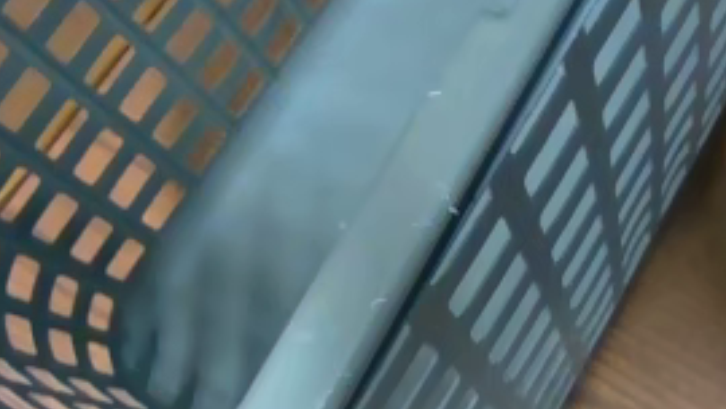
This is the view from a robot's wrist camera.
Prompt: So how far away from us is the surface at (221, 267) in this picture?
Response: around 47.2 centimetres

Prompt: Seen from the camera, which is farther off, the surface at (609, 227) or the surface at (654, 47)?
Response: the surface at (609, 227)

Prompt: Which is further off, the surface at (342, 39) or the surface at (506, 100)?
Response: the surface at (342, 39)

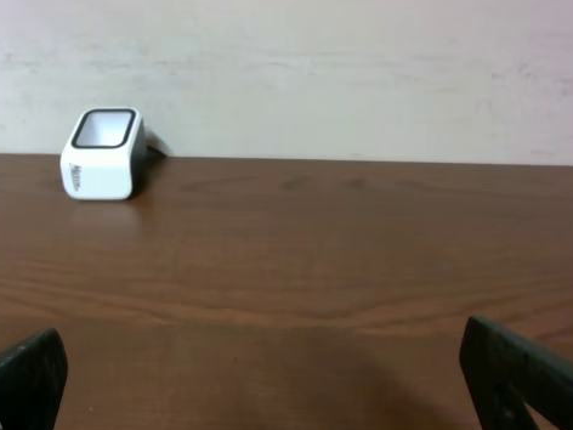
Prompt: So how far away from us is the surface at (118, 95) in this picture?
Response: around 56.4 centimetres

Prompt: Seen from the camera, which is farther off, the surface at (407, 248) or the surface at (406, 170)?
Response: the surface at (406, 170)

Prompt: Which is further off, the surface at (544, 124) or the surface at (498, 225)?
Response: the surface at (544, 124)

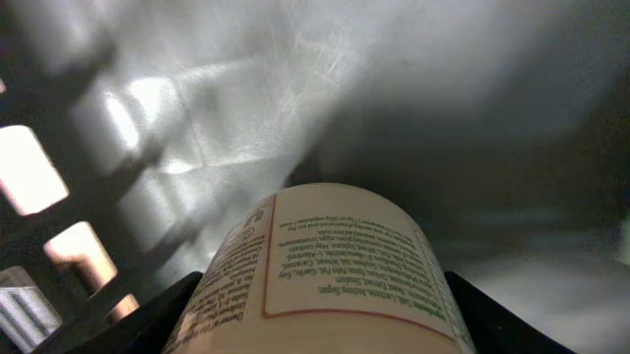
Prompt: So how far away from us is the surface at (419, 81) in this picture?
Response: around 8.9 centimetres

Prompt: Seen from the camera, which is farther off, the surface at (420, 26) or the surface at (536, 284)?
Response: the surface at (536, 284)

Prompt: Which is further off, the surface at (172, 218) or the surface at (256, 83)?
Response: the surface at (172, 218)

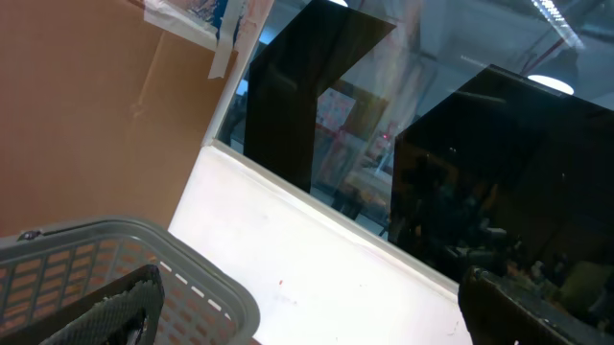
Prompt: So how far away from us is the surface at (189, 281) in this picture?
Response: around 48.1 centimetres

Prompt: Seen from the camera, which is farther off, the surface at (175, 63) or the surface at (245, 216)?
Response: the surface at (245, 216)

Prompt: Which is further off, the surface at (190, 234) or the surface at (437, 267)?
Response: the surface at (190, 234)

